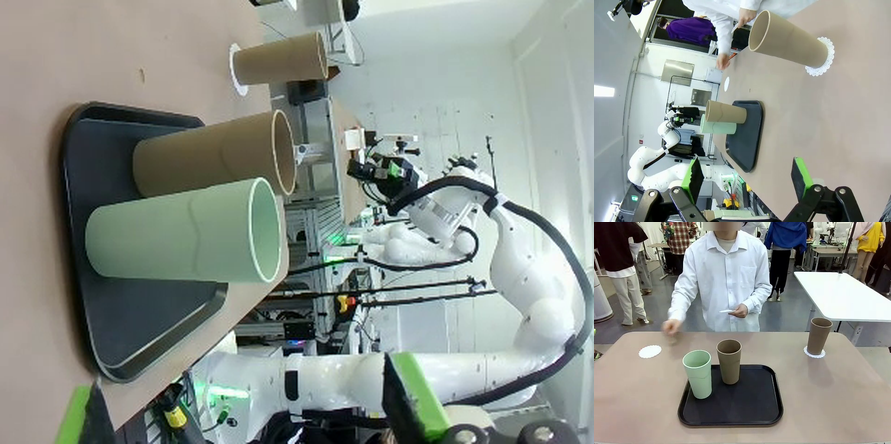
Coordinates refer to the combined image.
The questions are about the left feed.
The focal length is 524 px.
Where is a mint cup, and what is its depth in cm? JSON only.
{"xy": [184, 235], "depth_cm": 39.8}
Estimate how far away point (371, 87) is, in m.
4.96
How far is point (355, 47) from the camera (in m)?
4.80
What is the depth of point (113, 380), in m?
0.45
